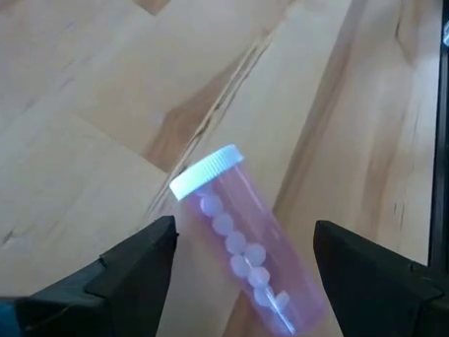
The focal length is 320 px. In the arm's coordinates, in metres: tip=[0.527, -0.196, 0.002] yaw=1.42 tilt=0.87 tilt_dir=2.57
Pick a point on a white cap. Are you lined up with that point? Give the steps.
White cap: pixel (210, 172)
Where the gripper would land if lowered straight down: (247, 236)
Gap right in the picture ≈ -0.020 m
Gap up in the picture ≈ 0.015 m
Picture right, in the arm's axes = (cos(yaw), sin(yaw)) = (cos(1.42), sin(1.42)) = (0.150, 0.989)
Picture up, in the arm's axes = (-sin(yaw), cos(yaw)) = (-0.989, 0.150)
Move = gap right × picture right + gap up × picture up = -0.020 × (0.150, 0.989) + 0.015 × (-0.989, 0.150) = (-0.018, -0.018) m
New position = tip + move = (0.527, -0.196) + (-0.018, -0.018) = (0.509, -0.214) m
Length of the move = √((-0.018)² + (-0.018)²) = 0.025 m
Lined up (within 0.02 m)? 0.025 ≥ 0.02, so no
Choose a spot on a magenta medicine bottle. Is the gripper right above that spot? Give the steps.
Magenta medicine bottle: pixel (247, 245)
Where the gripper would land if lowered straight down: (247, 236)
Gap right in the picture ≈ 0.000 m
Gap up in the picture ≈ -0.003 m
Picture right, in the arm's axes = (cos(yaw), sin(yaw)) = (cos(1.42), sin(1.42)) = (0.150, 0.989)
Picture up, in the arm's axes = (-sin(yaw), cos(yaw)) = (-0.989, 0.150)
Move = gap right × picture right + gap up × picture up = 0.000 × (0.150, 0.989) + (-0.003) × (-0.989, 0.150) = (0.003, 0.000) m
New position = tip + move = (0.527, -0.196) + (0.003, 0.000) = (0.530, -0.196) m
Length of the move = √(0.003² + 0.000²) = 0.003 m
Lined up (within 0.02 m)? 0.003 < 0.02, so yes
